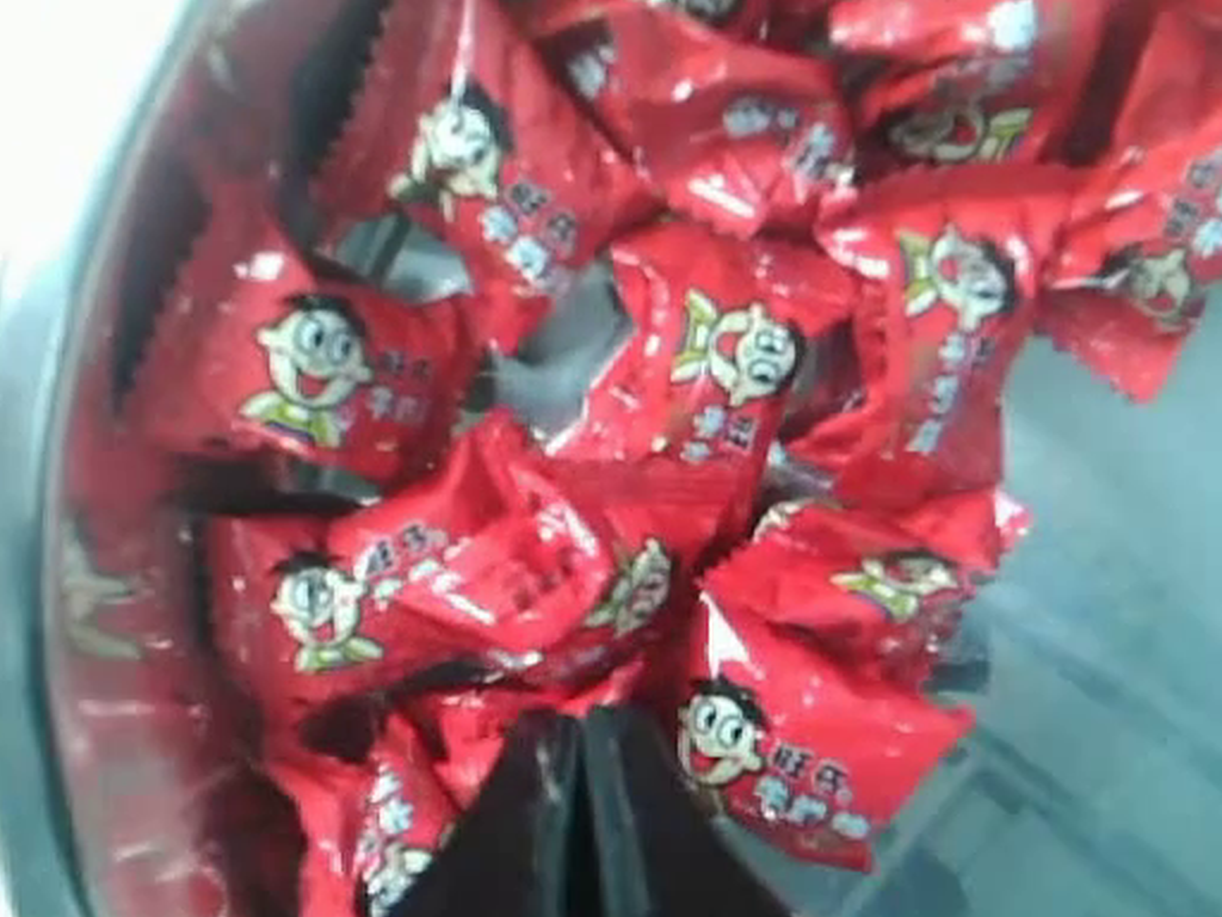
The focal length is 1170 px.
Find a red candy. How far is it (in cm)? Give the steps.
Location: (464, 134)
Edge pixels: (368, 71), (648, 197)
Size in pixels = √((648 - 368)² + (197 - 71)²) = 307 px
Physical size ≈ 3.3 cm
Depth = focal length · physical size / size in pixels = 1170 · 3.3 / 307 = 12.6 cm
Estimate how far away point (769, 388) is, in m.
0.133
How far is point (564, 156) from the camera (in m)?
0.127
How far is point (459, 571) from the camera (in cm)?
13.6
